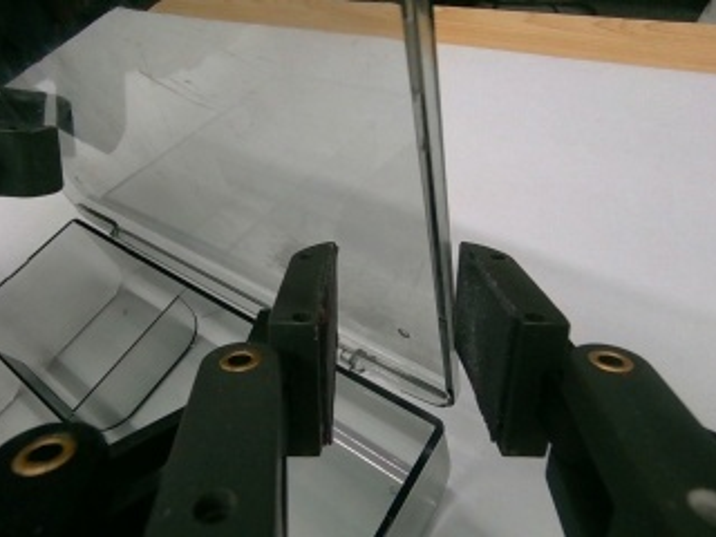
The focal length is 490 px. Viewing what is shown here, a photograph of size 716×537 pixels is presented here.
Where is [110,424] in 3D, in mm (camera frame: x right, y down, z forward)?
(-96, 60, 188)

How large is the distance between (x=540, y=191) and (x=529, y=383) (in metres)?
0.159

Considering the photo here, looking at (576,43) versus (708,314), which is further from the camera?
(576,43)

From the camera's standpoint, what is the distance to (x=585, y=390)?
0.066m

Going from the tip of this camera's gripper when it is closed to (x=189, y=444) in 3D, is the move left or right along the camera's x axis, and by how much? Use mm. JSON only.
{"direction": "left", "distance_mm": 28}

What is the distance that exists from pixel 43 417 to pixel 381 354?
16.7cm

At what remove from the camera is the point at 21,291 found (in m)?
0.199

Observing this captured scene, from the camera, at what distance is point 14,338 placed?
0.205m

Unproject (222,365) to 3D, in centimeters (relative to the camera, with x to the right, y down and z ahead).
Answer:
(-1.9, 1.3, 6.7)

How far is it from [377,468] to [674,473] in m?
0.121

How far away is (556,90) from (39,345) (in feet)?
0.916

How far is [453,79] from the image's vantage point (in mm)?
281

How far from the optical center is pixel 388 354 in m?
0.120

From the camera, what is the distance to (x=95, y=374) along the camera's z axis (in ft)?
0.693

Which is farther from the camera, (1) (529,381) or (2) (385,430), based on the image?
(2) (385,430)

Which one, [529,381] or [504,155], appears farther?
[504,155]

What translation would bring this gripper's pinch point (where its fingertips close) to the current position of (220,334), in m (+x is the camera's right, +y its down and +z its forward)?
(-0.067, 0.021, 0.093)

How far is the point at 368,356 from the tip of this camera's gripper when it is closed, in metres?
0.020

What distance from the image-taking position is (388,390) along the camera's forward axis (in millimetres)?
115

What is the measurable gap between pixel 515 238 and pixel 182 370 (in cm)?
14.9

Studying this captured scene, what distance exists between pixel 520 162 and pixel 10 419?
0.256m

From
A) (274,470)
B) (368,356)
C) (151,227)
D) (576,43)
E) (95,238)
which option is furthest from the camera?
(576,43)

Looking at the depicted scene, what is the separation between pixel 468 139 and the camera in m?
0.247

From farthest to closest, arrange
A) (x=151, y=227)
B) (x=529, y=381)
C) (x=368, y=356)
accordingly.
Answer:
(x=151, y=227) → (x=368, y=356) → (x=529, y=381)

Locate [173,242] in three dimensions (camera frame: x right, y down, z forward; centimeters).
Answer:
(-6.9, -1.0, 18.3)

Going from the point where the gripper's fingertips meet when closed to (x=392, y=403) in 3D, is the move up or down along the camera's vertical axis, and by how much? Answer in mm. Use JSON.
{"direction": "down", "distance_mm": 25}

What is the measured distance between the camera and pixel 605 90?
24.5 centimetres
